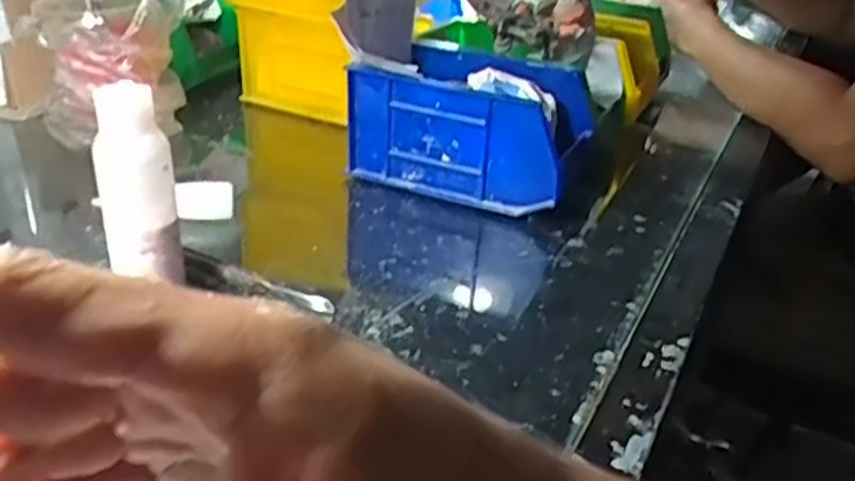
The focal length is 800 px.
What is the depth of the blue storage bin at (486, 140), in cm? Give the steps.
Endpoints: (347, 94), (591, 135)
Real size ≈ 18.7 cm
Size in the image = √((591 - 347)² + (135 - 94)²) = 247 px
Distance from the camera = focal length · real size / size in the image = 800 · 18.7 / 247 = 60.6 cm
